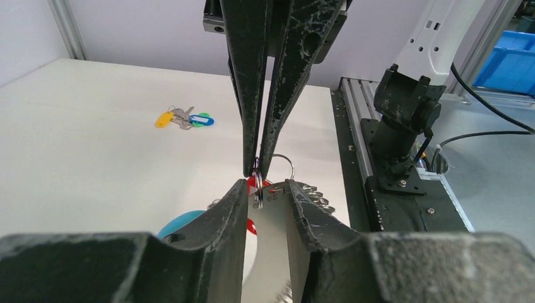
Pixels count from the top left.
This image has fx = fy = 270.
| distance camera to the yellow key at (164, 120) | 513 millimeters |
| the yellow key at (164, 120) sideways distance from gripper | Left by 195 millimeters |
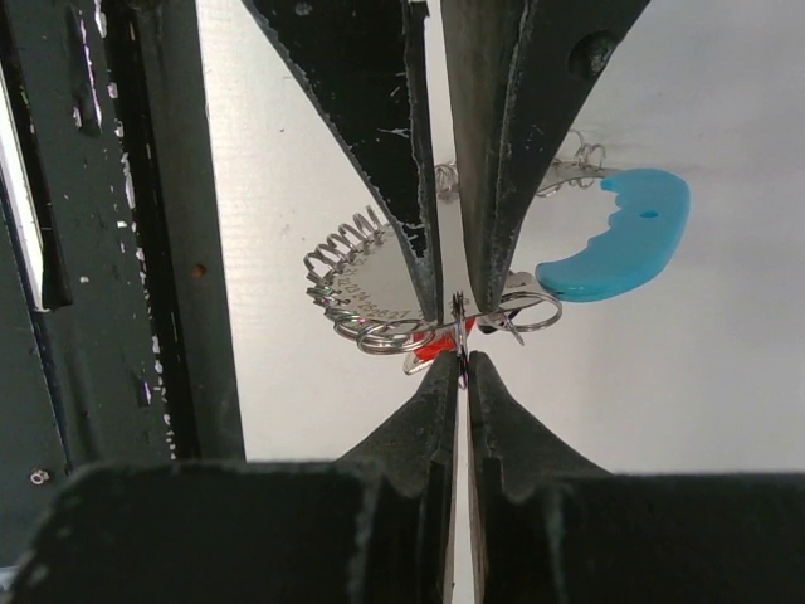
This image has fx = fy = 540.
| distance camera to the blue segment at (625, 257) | 174 millimeters |
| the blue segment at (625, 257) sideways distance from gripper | Right by 52 millimeters |
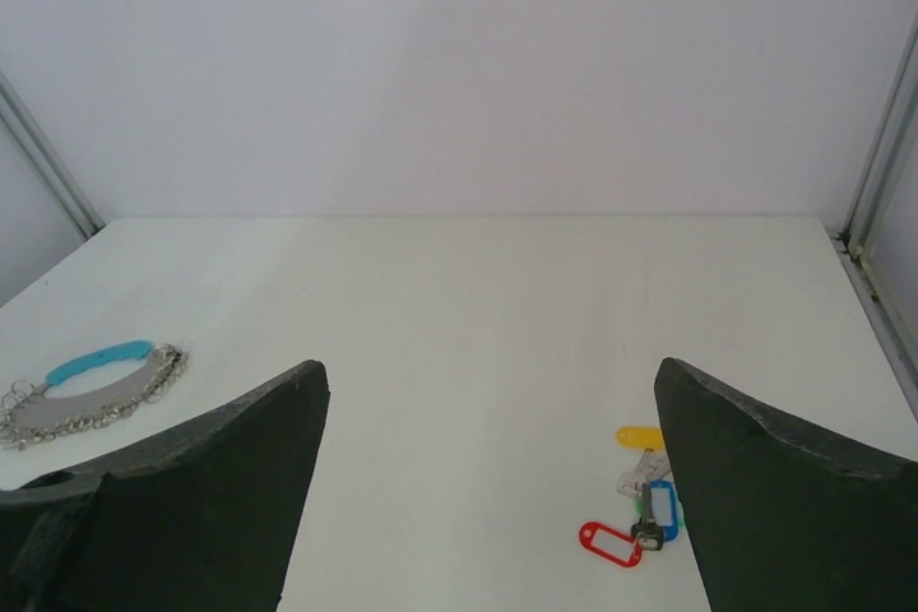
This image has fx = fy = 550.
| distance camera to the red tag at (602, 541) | 413 millimeters |
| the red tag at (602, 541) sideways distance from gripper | Right by 82 millimeters |
